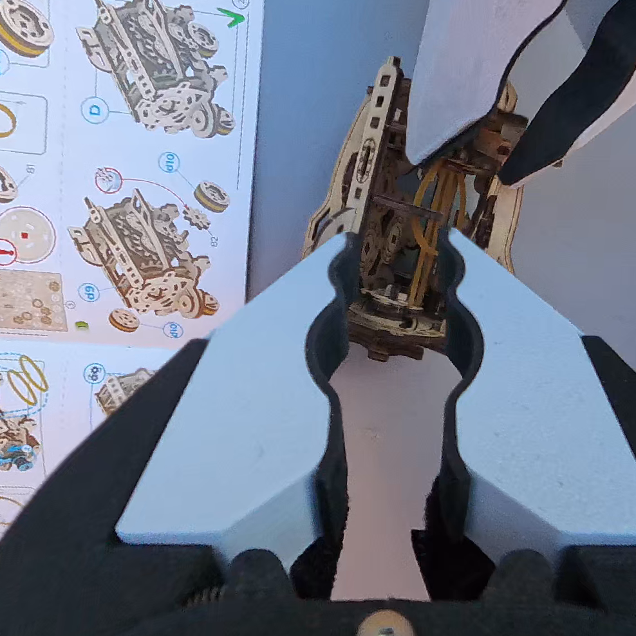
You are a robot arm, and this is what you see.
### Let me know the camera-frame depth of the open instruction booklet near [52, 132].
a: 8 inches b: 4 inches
a

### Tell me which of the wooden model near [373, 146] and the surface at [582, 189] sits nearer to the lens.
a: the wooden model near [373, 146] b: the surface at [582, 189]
a

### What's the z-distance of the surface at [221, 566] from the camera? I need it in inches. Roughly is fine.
3 inches.

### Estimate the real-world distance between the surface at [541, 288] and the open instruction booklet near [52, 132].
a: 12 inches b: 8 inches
b

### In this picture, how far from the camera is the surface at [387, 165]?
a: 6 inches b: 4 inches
a

